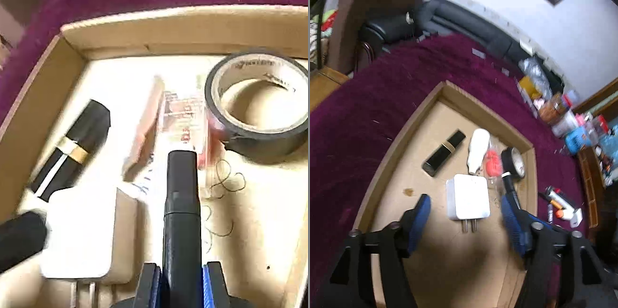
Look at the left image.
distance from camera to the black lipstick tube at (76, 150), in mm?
208 mm
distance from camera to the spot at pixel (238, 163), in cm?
16.9 cm
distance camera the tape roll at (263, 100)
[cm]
17.9 cm
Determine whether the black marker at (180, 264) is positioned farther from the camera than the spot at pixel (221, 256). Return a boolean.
false
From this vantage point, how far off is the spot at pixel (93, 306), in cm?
16.5 cm
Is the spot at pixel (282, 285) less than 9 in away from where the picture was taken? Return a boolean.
true
